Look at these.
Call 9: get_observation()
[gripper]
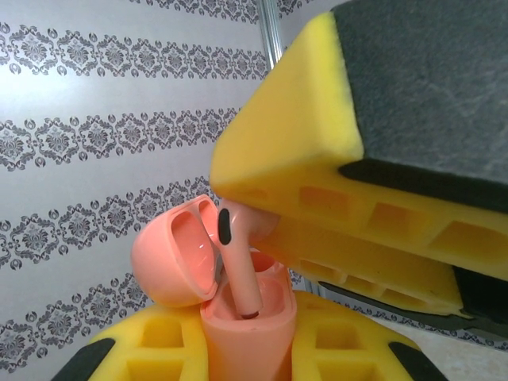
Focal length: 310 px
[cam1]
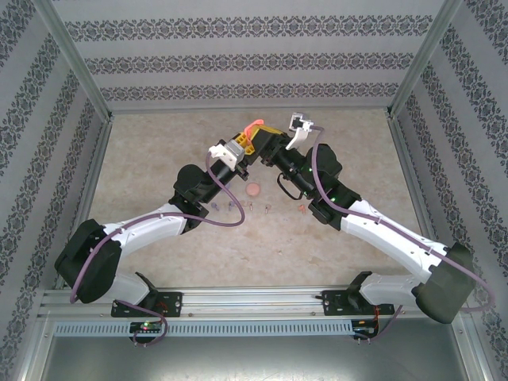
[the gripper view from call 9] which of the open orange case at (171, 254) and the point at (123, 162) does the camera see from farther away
the point at (123, 162)
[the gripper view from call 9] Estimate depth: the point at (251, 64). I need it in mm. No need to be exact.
755 mm
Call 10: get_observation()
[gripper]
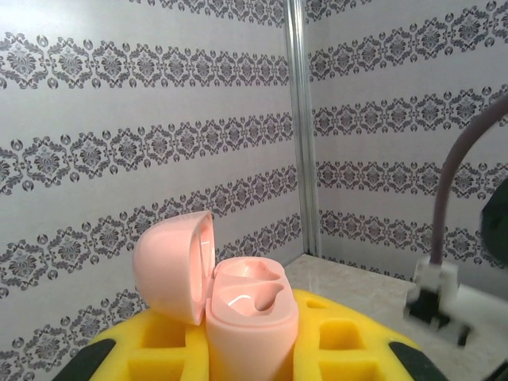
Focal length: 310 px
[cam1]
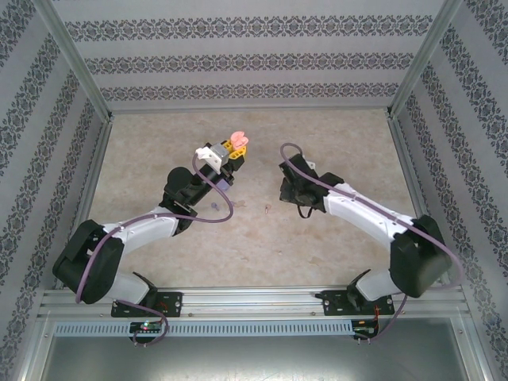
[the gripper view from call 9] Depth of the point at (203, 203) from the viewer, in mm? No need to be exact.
104 mm
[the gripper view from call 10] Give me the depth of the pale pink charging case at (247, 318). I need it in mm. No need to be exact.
64 mm
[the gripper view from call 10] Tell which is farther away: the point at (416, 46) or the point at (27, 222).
the point at (416, 46)
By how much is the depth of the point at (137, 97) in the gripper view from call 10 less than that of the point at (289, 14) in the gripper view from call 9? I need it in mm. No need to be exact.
217 mm
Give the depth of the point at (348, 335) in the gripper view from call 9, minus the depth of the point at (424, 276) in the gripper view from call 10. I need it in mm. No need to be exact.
-134 mm
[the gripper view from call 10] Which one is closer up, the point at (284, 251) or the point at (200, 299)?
the point at (200, 299)
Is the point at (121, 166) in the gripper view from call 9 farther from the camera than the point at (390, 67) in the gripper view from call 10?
no
